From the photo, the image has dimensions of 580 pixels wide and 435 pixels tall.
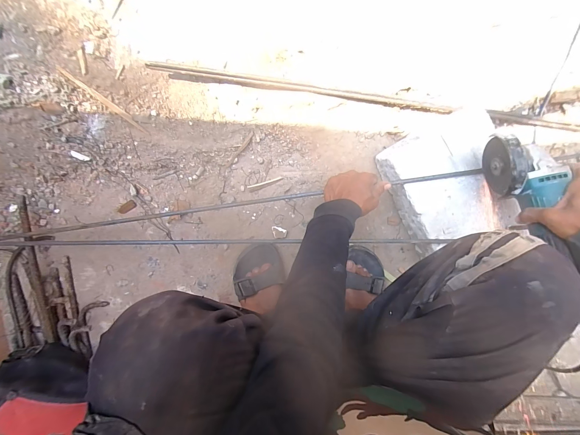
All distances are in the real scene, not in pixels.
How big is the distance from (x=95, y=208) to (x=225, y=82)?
370 mm

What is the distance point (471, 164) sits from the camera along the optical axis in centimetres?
49.1

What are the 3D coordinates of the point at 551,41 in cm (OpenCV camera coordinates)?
(53.5, -36.0, 52.9)

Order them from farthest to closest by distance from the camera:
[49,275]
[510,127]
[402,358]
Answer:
[510,127]
[49,275]
[402,358]

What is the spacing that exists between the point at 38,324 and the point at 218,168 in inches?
19.40

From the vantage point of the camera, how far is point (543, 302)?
0.759 feet

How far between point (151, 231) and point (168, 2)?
17.17 inches

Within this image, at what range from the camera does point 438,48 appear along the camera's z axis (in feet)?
1.660

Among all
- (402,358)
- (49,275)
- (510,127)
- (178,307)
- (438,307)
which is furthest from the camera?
(510,127)

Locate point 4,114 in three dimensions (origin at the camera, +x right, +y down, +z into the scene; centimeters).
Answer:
(-50.1, -18.0, 45.3)

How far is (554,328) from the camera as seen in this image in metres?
0.236

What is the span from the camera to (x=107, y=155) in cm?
51.1

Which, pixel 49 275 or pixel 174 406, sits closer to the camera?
pixel 174 406

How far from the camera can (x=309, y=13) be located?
1.616 feet

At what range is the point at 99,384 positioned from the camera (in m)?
0.189

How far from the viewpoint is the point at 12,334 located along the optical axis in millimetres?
528

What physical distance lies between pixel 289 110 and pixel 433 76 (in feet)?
0.993

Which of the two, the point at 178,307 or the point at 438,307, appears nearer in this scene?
the point at 178,307

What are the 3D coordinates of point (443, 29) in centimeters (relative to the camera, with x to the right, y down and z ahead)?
(29.3, -36.0, 49.3)

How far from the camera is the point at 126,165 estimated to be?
20.60 inches

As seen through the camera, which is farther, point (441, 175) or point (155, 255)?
point (155, 255)

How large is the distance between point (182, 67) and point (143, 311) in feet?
1.354

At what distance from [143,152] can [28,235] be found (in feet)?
0.847
